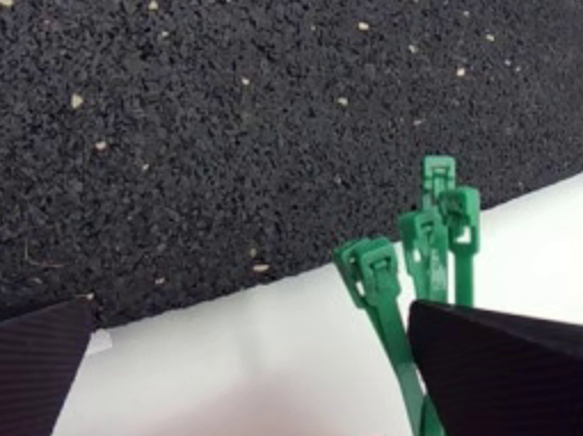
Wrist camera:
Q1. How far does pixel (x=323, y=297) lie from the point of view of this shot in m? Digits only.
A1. 0.189

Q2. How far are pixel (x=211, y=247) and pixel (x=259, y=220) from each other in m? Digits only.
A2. 0.018

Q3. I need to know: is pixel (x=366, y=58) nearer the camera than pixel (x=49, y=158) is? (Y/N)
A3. N

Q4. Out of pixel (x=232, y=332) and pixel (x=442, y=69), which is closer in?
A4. pixel (x=232, y=332)

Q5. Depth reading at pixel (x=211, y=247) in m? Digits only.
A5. 0.162

